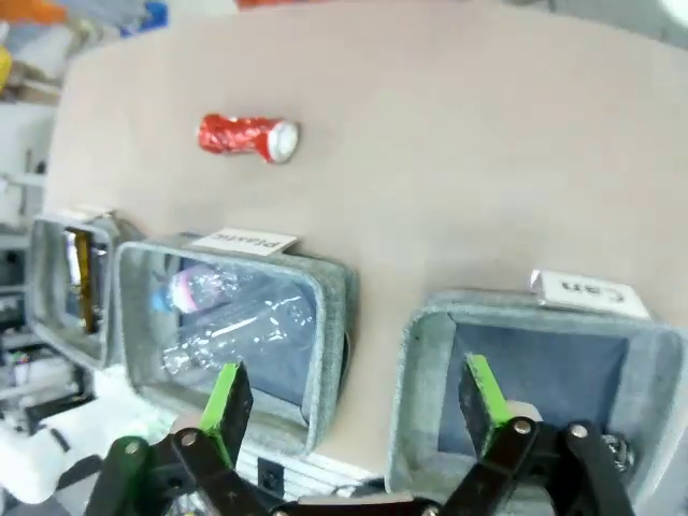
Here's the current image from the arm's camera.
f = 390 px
1. depth from camera for the spot at (419, 108)
Approx. 16.0 inches.
2. Is the spot at (469, 267) in front of the spot at (63, 456), as seen from the camera?
Yep.
3. Estimate the distance from the camera to the spot at (341, 130).
Approx. 17.3 inches.
